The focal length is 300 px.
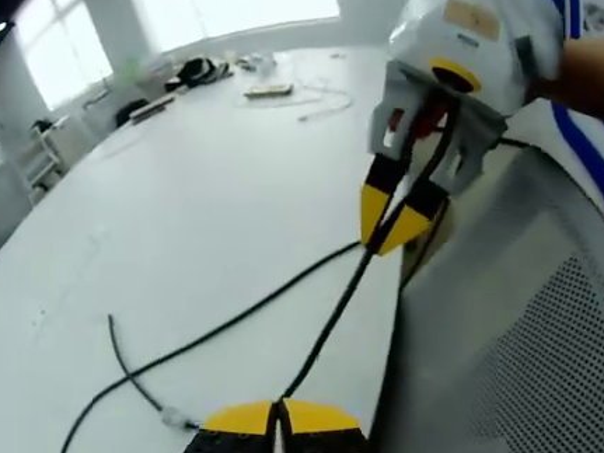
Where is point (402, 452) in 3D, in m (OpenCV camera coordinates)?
(0.101, 0.204, 0.205)

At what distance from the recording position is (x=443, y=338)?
0.803 ft

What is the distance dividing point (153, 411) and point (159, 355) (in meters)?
0.08

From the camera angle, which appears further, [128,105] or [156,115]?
[128,105]

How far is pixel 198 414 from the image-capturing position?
259mm

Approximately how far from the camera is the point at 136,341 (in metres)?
0.34

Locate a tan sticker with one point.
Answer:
[471, 18]

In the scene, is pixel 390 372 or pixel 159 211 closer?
pixel 390 372

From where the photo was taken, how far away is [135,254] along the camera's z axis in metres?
0.47

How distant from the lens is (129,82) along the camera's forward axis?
2.22 m

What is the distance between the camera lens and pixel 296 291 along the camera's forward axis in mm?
367

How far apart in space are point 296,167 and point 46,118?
442.0 cm

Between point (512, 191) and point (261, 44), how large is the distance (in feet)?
7.56

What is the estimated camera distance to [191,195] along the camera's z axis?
56.7cm

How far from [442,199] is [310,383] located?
0.22m

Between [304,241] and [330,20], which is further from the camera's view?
[330,20]

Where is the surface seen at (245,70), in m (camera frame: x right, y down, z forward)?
(-0.268, -0.815, 1.368)

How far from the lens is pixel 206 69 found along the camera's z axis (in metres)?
1.26
